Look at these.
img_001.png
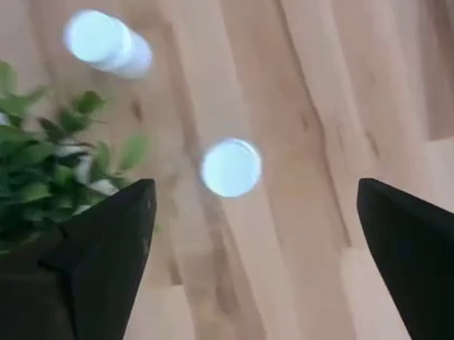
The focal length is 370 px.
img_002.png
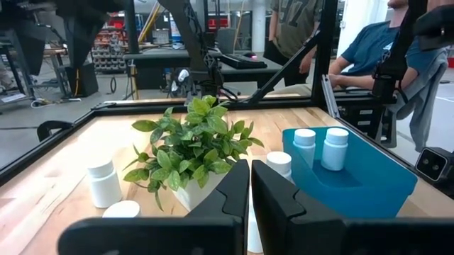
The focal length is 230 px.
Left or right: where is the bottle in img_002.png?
right
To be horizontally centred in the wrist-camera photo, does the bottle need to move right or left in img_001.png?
right
